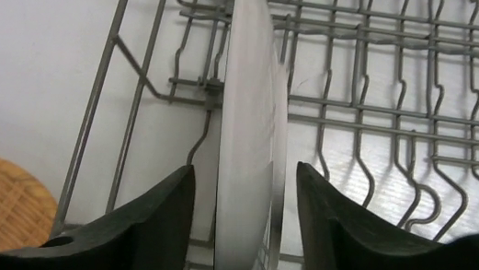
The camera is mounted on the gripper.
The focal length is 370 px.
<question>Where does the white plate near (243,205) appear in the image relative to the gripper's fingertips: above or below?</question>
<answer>below</answer>
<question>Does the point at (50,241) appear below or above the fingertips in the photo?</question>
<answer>below</answer>
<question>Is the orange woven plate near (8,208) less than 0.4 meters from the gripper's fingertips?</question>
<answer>yes</answer>
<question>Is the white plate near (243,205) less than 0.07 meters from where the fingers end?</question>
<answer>yes</answer>
